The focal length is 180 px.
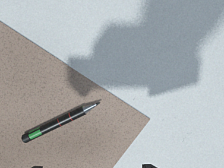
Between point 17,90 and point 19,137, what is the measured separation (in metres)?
0.063

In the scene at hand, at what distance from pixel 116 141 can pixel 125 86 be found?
74mm

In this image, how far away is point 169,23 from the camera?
0.710ft

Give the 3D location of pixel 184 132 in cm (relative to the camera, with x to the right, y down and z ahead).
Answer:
(9.4, 6.4, 24.5)

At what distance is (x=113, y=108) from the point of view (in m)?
0.229

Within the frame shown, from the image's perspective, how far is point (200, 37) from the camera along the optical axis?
0.731 feet

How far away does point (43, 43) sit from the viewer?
0.209 meters

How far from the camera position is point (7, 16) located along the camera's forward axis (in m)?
0.199

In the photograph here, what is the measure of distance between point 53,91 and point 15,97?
48 mm

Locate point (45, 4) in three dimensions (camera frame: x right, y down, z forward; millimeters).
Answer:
(-75, -89, 201)

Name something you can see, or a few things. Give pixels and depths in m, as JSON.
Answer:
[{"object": "marker", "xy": [58, 123], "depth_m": 0.215}]

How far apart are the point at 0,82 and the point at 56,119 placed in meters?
0.081

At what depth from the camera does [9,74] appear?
0.689 ft

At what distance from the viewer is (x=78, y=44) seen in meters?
0.212

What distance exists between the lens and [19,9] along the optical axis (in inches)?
7.85
